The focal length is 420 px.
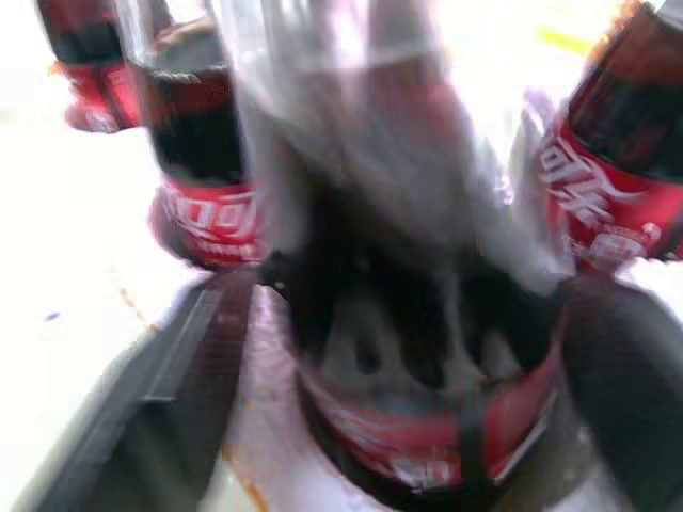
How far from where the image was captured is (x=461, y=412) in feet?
0.248

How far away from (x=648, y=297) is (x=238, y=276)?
73 millimetres

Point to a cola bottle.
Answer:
(422, 352)

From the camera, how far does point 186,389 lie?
6.1 cm

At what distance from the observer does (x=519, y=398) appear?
0.265 ft

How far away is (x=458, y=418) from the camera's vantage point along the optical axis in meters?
0.076

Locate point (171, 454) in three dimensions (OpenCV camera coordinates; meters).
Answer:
(-0.024, 0.029, 0.061)

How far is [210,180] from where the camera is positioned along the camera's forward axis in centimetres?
11.1

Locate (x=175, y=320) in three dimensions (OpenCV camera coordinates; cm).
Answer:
(-2.6, 1.1, 6.8)

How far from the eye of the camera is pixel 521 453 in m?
0.092

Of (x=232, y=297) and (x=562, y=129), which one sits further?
(x=562, y=129)

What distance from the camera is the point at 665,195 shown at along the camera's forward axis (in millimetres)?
106

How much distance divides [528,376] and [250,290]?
0.188ft

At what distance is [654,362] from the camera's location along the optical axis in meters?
0.063

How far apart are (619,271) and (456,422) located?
75mm

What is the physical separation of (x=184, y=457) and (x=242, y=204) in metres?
0.067

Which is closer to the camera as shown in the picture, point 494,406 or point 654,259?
point 494,406
